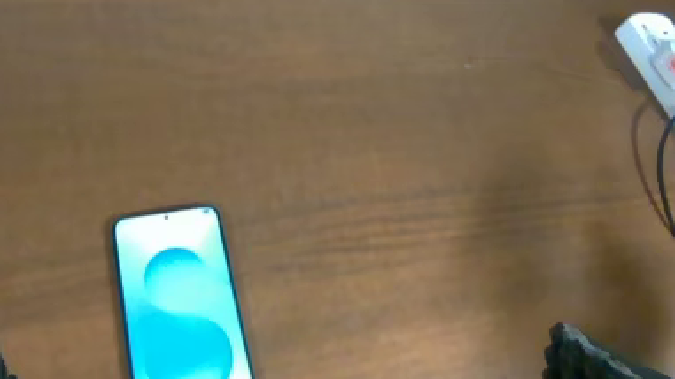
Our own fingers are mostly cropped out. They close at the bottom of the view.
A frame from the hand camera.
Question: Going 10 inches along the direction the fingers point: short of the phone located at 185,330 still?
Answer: No

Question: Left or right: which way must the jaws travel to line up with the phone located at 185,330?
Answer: Left

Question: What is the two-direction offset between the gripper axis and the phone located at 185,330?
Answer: 2.4 inches to the left; 7.4 inches down

